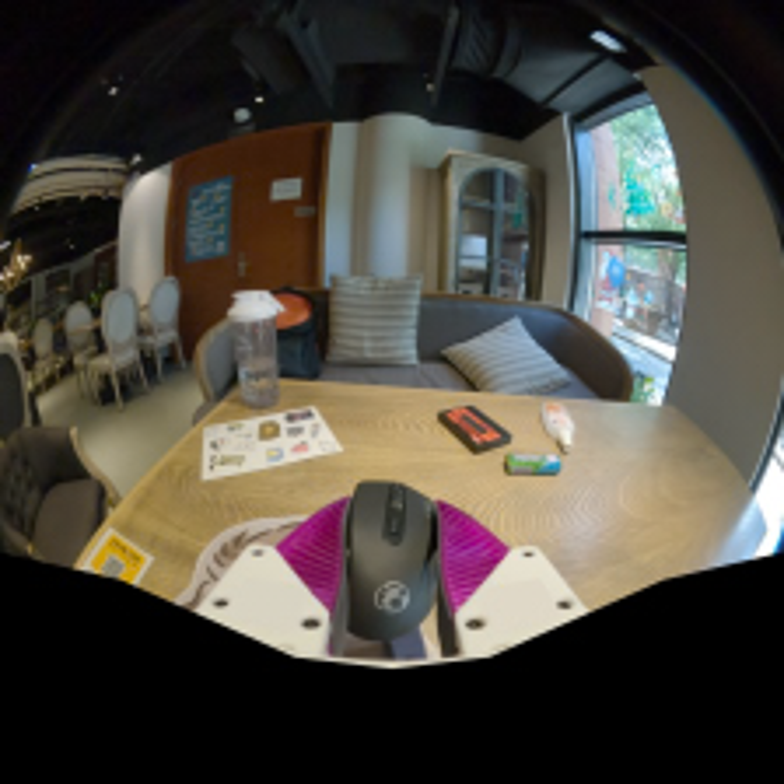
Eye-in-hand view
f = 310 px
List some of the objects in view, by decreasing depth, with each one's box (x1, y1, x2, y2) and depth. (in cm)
- glass door cabinet: [441, 150, 542, 301], 216.4 cm
- striped pillow: [326, 276, 420, 364], 139.1 cm
- black backpack: [273, 287, 322, 378], 127.8 cm
- striped pillow: [441, 318, 570, 396], 126.8 cm
- gray sofa: [192, 290, 634, 420], 121.8 cm
- white glue bottle: [542, 402, 574, 452], 50.8 cm
- black and red box: [438, 406, 511, 452], 49.8 cm
- clear plastic water bottle: [228, 290, 284, 410], 47.5 cm
- white sticker sheet: [203, 406, 343, 480], 47.2 cm

